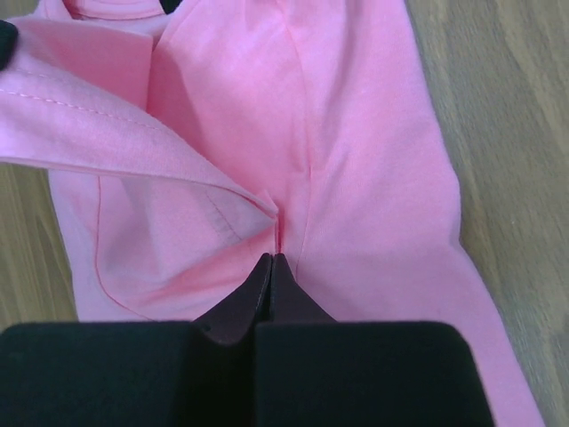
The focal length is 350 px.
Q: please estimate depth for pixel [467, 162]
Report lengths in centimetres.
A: 15.6
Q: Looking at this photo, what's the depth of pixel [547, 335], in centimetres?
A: 15.0
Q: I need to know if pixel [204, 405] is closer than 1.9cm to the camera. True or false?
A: false
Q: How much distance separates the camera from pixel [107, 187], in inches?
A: 7.8
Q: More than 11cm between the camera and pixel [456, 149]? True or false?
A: true
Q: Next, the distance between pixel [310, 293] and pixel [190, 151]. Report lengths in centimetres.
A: 8.7
